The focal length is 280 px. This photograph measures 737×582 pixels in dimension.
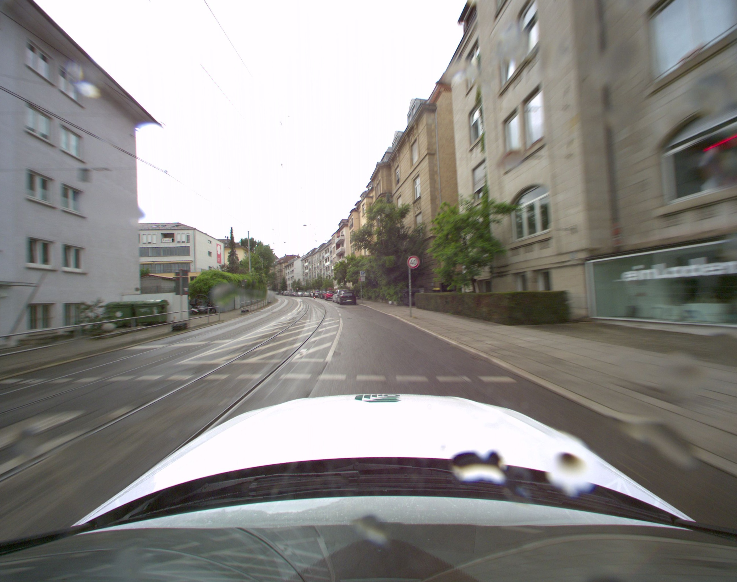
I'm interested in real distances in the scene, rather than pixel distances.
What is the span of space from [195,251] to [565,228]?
6825 centimetres

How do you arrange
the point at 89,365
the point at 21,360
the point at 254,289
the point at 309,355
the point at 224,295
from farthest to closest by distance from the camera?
the point at 254,289, the point at 224,295, the point at 21,360, the point at 89,365, the point at 309,355

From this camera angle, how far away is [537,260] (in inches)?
444

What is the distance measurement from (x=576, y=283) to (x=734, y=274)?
147 inches

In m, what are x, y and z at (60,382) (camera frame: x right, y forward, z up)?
(-6.81, 5.99, -2.01)

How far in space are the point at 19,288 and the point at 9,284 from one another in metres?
0.36

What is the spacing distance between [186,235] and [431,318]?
65.2 metres

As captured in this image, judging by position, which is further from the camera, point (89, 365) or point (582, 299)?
point (582, 299)

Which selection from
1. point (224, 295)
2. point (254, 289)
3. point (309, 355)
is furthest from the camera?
point (254, 289)

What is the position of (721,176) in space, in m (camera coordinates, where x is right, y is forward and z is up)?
(3.20, 2.54, 1.03)

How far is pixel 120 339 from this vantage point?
1188 cm

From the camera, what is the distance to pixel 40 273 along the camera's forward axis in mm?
11787

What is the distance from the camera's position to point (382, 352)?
7038 mm

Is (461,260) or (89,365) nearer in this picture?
(89,365)

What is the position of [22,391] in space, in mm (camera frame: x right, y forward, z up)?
(-7083, 5566, -2035)

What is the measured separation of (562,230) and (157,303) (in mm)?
19800

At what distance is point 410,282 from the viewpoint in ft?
81.2

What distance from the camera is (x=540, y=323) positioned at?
29.8 ft

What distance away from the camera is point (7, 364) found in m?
7.68

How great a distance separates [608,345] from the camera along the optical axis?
20.1 ft

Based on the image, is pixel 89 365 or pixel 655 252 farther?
pixel 89 365

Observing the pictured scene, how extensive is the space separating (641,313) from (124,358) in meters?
15.8

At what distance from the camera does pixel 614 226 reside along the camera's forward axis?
30.3 ft
